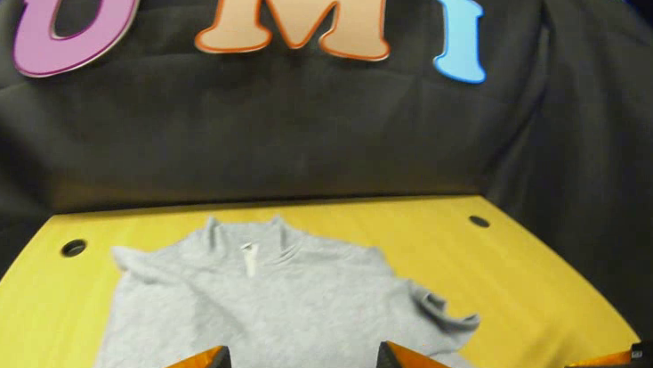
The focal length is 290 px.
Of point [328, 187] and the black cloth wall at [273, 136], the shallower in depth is the black cloth wall at [273, 136].
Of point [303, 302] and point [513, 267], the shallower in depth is point [303, 302].
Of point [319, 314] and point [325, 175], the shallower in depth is point [319, 314].
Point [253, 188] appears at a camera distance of 51.7 centimetres.
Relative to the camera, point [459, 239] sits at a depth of 50.6 centimetres.
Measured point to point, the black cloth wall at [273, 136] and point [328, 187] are 16.2 centimetres apart.
